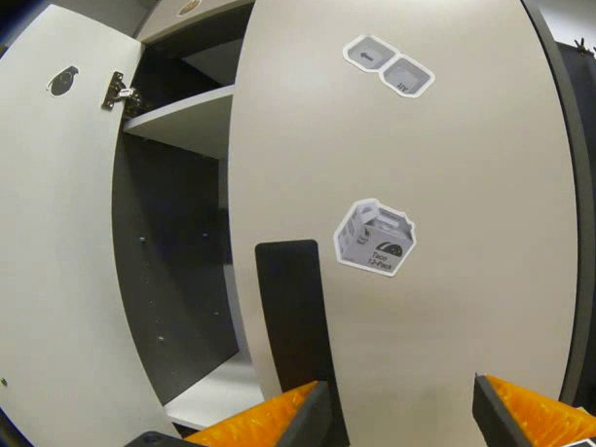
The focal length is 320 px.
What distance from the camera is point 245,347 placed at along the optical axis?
2.048ft

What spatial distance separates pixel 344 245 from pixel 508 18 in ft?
0.954

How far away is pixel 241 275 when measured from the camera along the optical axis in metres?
0.228

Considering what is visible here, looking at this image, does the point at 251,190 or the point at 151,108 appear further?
the point at 151,108

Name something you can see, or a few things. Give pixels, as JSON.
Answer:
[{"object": "handle", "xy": [298, 325]}]

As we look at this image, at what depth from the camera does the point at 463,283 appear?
19.6 cm

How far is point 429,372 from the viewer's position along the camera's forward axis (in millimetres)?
199

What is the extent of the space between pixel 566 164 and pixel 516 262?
0.341 feet

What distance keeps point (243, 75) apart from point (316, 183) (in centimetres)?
12.5

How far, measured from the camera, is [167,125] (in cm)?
38.8

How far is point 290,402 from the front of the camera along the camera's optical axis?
0.400ft

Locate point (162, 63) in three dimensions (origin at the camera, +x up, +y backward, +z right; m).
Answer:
(0.285, -0.411, -0.242)

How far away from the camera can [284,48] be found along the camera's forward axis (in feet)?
0.746

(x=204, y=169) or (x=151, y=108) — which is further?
(x=204, y=169)

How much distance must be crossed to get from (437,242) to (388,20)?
0.219 meters

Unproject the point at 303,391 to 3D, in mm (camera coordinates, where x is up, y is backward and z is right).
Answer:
(-91, -133, -3)

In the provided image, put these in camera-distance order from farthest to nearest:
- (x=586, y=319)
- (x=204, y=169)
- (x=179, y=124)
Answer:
(x=204, y=169), (x=179, y=124), (x=586, y=319)

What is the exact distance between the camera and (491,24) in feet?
0.628
